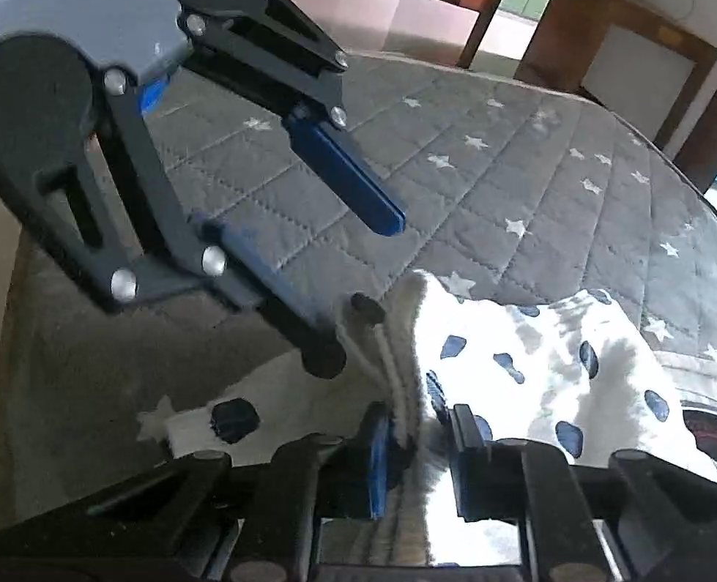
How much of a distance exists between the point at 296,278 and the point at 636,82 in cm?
265.3

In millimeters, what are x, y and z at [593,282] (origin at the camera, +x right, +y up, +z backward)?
(172, 6, -374)

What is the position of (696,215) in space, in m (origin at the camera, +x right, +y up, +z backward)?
(0.392, 0.090, -0.545)

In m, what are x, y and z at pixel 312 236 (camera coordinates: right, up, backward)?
(-0.028, 0.032, -0.323)

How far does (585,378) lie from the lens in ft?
0.859

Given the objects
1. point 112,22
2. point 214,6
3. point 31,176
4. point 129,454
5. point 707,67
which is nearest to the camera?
point 31,176

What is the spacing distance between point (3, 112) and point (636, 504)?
0.558ft

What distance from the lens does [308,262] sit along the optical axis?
0.306 metres

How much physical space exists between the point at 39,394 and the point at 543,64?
3185mm

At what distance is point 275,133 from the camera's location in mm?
394

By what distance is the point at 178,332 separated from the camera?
0.248 m

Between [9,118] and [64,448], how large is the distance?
0.424ft

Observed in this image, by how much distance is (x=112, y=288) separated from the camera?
0.136 metres

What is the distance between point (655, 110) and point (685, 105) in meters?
0.176

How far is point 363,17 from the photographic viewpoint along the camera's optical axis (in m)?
3.210

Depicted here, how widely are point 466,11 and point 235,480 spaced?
176.77 inches

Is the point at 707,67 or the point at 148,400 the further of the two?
the point at 707,67

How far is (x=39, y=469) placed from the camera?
179mm

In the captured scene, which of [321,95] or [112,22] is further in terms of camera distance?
[321,95]

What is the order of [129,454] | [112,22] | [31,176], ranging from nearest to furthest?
[31,176], [112,22], [129,454]

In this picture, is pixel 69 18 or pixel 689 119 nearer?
pixel 69 18

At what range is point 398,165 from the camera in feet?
1.347

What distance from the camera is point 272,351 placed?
0.258 m
